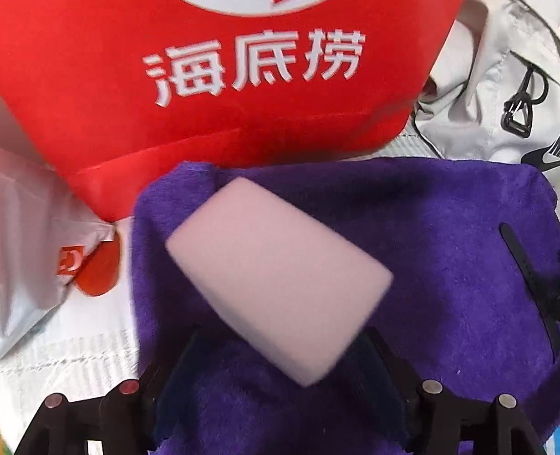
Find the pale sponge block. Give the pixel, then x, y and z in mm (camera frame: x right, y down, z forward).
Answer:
(277, 277), at (-1, 15, 83)

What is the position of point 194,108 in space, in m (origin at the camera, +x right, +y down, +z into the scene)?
(-0.038, -0.055, 0.115)

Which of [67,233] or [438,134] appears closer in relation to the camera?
[67,233]

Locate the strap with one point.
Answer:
[531,280]

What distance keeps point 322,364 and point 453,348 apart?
0.120 m

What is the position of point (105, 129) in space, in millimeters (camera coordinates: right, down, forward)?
(-78, -47, 104)

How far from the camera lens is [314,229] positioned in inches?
3.58

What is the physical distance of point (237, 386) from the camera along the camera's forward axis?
0.363 ft

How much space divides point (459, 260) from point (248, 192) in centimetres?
15.5

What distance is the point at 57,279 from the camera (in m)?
0.131

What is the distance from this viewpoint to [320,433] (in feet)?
0.345

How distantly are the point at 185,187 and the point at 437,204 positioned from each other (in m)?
0.165

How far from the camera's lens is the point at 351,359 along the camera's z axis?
0.406 ft

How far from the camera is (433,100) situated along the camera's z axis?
0.185 meters

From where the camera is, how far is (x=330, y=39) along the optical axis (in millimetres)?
102

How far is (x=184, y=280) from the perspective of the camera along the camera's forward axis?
0.127 m

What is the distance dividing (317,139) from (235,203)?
3.33 inches

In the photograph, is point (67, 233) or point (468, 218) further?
point (468, 218)

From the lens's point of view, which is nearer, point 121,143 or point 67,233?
point 121,143
